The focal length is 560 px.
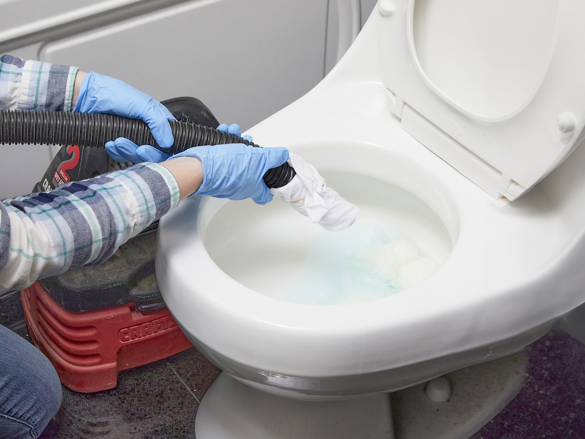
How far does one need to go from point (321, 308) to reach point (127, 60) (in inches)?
27.0

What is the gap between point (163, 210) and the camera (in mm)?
626

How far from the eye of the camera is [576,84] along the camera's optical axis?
1.91 feet

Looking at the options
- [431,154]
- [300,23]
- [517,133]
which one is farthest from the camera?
[300,23]

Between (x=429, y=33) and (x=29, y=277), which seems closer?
(x=29, y=277)

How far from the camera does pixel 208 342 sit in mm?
639

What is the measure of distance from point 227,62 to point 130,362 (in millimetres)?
636

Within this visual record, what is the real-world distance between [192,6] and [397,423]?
0.85 meters

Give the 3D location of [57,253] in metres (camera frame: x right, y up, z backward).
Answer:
(-0.24, -0.03, -0.57)

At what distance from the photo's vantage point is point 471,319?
2.07 feet

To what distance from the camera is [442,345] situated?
0.64 meters

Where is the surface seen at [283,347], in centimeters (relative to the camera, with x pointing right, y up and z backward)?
(-1, -13, -59)

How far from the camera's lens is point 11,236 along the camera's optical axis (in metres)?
0.54

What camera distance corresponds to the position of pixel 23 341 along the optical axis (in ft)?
2.45

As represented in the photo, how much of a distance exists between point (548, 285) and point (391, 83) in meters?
0.37

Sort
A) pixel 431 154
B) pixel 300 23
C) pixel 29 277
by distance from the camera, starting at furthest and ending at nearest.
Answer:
pixel 300 23, pixel 431 154, pixel 29 277

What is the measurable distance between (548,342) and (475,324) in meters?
0.54

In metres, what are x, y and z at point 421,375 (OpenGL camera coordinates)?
(0.16, -0.19, -0.69)

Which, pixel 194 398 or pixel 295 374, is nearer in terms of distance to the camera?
pixel 295 374

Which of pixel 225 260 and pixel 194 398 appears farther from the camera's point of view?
pixel 194 398

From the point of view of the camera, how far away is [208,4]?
108 cm

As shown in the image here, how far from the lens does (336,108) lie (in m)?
0.90

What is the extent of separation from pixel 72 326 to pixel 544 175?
0.73m
